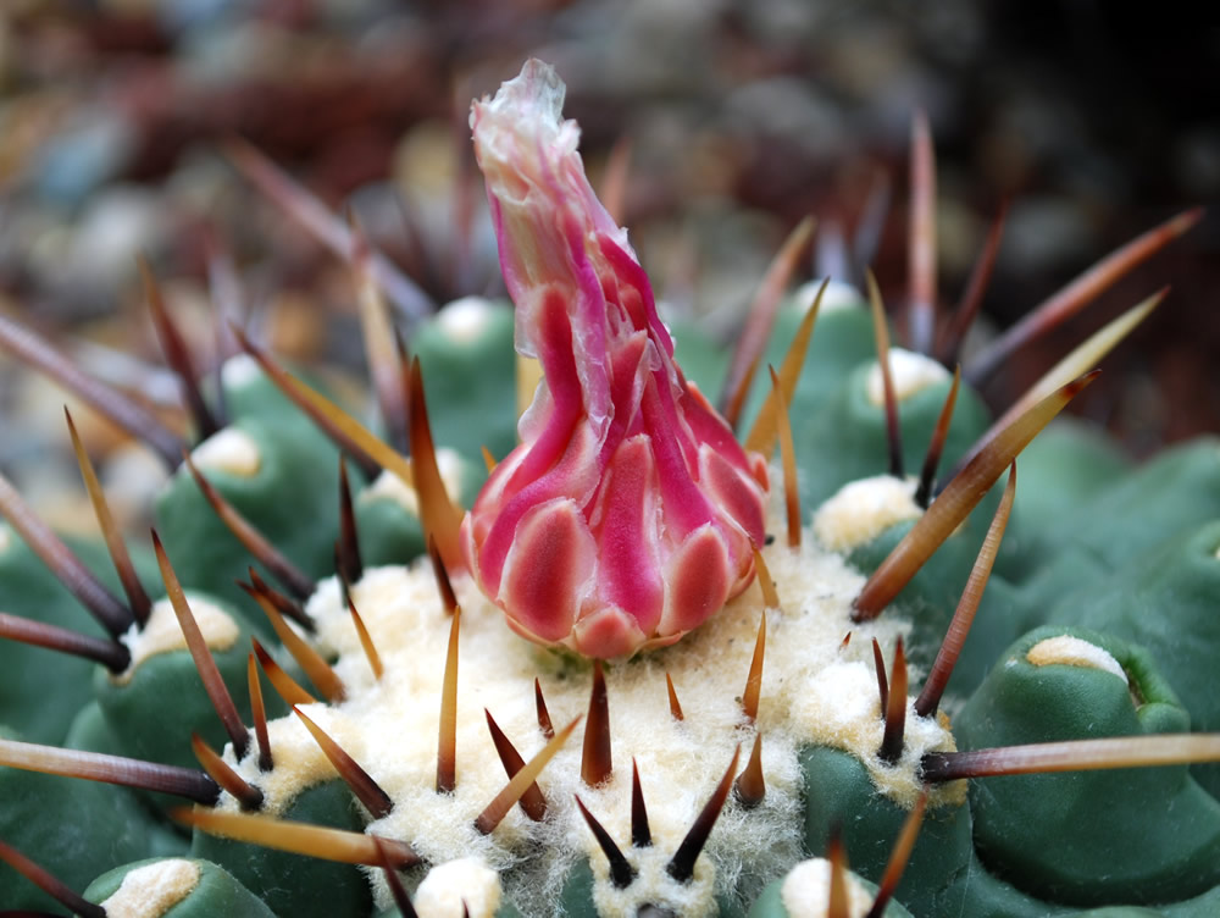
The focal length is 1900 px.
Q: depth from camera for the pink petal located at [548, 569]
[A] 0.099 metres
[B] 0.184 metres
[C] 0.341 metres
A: A
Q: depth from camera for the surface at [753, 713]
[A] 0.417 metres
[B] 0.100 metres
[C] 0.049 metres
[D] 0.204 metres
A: B
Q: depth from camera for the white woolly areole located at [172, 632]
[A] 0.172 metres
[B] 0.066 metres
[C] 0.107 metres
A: C
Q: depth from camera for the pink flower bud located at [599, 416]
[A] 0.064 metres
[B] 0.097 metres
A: B
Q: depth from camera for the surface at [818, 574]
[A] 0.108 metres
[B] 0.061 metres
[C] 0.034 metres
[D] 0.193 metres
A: A
